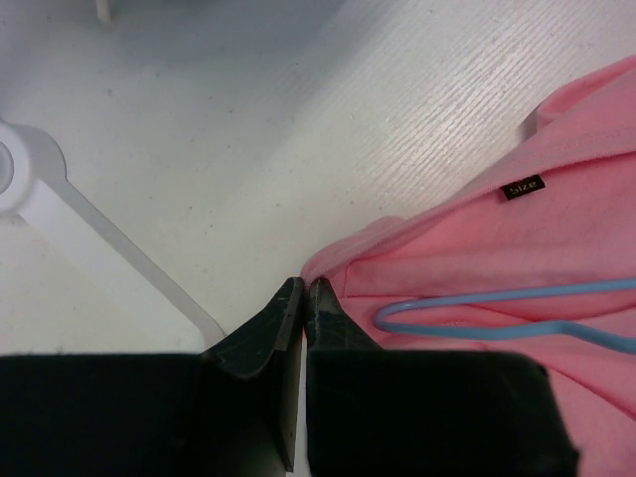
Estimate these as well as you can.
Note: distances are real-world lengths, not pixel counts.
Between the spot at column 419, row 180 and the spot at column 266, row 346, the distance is 160 millimetres.
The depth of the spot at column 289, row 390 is 116 millimetres.
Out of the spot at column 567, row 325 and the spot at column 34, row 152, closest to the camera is the spot at column 567, row 325.
